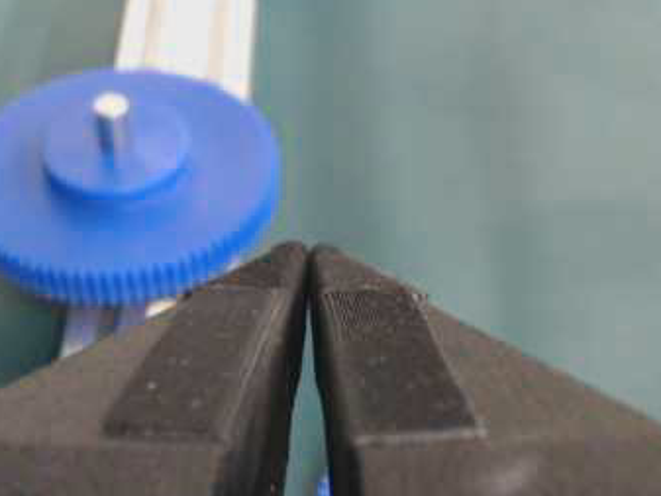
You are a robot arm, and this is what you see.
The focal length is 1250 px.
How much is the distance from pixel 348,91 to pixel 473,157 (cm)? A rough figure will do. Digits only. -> 7
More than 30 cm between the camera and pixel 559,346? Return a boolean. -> true
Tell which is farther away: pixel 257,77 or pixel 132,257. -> pixel 257,77
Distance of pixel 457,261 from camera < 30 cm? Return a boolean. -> false
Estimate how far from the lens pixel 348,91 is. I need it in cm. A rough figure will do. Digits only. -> 57
